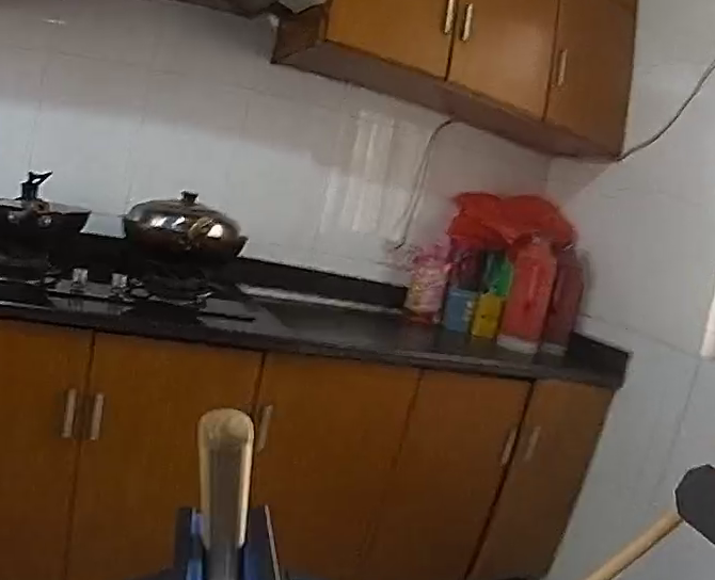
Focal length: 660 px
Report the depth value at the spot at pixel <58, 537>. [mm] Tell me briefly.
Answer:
From where the picture was taken, the spot at pixel <58, 537> is about 1319 millimeters away.
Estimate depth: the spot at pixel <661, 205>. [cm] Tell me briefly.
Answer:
The estimated depth of the spot at pixel <661, 205> from the camera is 195.0 centimeters.
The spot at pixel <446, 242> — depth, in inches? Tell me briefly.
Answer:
The z-distance from the camera to the spot at pixel <446, 242> is 88.0 inches.
